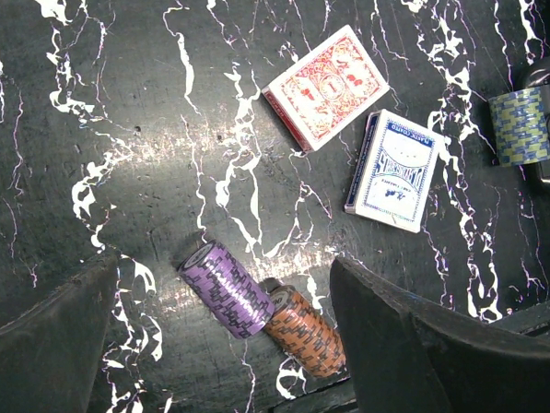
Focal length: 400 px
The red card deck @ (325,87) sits 33.2 cm from the camera.
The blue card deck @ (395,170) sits 35.6 cm from the camera.
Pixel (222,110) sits 31.9 cm from the camera.
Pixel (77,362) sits 10.6 cm from the camera.
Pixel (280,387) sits 33.6 cm from the camera.
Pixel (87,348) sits 11.3 cm from the camera.
